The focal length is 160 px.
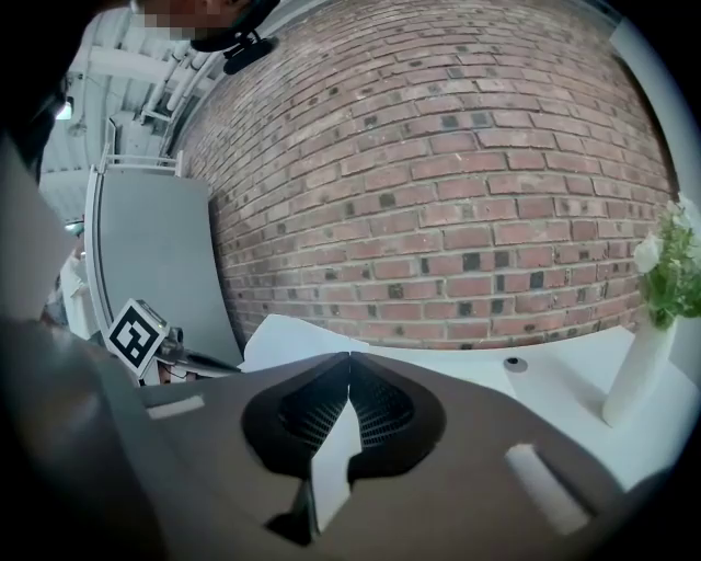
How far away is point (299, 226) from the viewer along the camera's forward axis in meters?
0.507

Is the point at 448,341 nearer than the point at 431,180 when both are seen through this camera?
No

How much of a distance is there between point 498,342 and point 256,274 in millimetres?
870

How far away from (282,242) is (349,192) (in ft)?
0.962

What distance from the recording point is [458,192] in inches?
12.66

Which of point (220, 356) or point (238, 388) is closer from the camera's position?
point (238, 388)

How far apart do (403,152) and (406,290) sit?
13.91 inches

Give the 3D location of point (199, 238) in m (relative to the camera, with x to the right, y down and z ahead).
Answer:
(-0.694, -0.167, 0.594)

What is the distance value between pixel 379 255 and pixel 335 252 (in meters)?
0.129

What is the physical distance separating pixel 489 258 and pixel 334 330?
1.609 ft

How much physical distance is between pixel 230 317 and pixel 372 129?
3.587ft

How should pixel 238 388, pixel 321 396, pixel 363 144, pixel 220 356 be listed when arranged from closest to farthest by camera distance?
pixel 238 388 → pixel 321 396 → pixel 363 144 → pixel 220 356

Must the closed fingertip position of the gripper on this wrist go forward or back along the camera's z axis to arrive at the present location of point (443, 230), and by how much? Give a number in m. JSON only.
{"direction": "forward", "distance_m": 0.248}

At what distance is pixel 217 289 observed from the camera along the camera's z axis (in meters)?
0.669

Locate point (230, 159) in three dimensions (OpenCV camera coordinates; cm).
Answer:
(-58.3, -55.9, 59.7)

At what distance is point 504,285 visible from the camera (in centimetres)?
31.8

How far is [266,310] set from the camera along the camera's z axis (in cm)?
66.1

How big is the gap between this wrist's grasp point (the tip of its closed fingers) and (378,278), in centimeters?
34.8

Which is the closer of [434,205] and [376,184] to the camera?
[434,205]

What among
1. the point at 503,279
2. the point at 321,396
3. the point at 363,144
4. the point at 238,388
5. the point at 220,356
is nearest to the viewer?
the point at 238,388

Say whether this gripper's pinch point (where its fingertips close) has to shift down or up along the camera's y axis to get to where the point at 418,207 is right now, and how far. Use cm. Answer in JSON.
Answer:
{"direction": "up", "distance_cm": 21.5}

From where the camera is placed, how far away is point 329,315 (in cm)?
53.0

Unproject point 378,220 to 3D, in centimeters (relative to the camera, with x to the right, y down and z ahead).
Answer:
(7.1, -13.8, 40.9)

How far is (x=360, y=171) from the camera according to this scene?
398 millimetres

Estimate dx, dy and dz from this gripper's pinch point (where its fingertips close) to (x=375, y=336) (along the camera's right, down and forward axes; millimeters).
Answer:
(81, 136, 374)

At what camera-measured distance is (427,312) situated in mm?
408

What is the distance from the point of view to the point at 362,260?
451mm
